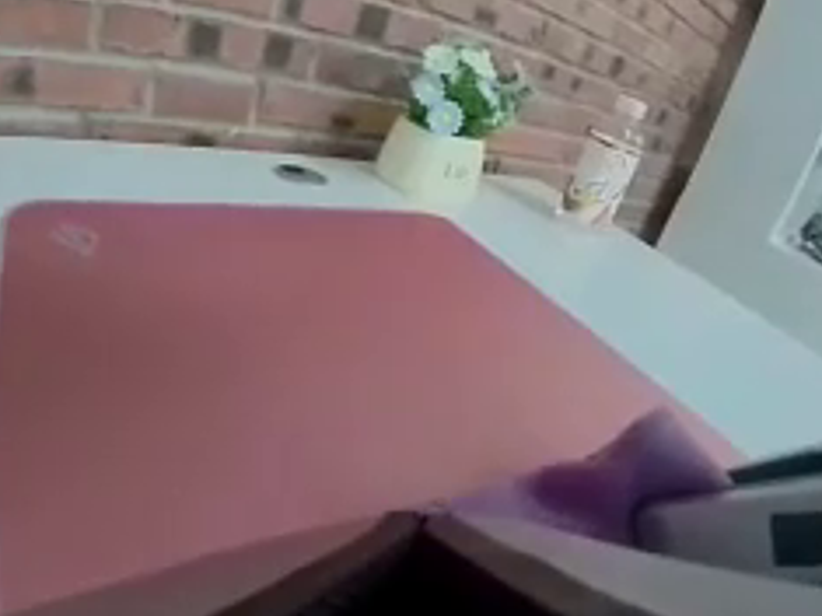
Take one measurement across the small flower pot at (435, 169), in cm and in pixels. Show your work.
True size ≈ 12.3 cm
Edge pixels: (379, 151), (480, 180)
Size in the image = √((480 - 379)² + (180 - 151)²) = 105 px
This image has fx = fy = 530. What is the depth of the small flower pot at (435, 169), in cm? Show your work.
Distance from the camera = focal length × true size / size in the image = 530 × 12.3 / 105 = 62.1 cm
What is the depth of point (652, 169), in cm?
121.9
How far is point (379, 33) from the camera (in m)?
0.619
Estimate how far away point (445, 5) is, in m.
0.651
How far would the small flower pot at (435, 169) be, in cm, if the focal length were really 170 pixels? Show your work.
Distance from the camera = focal length × true size / size in the image = 170 × 12.3 / 105 = 19.9 cm
